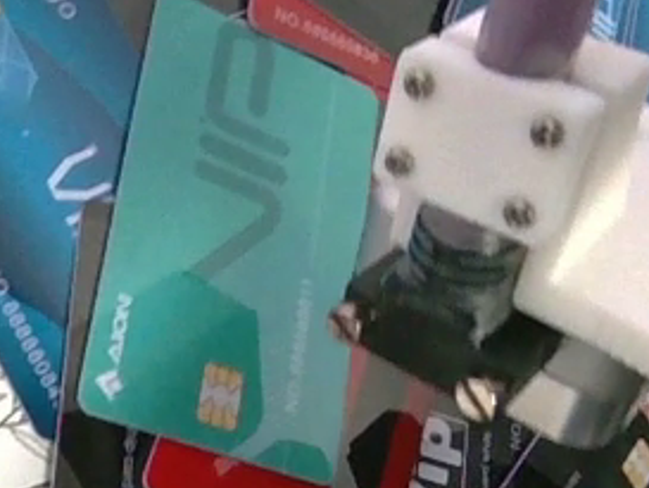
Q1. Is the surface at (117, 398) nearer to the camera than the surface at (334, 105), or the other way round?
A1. the surface at (117, 398)

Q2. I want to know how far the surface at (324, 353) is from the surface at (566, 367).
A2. 0.078 meters

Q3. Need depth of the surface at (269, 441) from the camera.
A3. 0.189 meters

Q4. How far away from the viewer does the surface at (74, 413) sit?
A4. 0.166 meters

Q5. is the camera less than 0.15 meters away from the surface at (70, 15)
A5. no

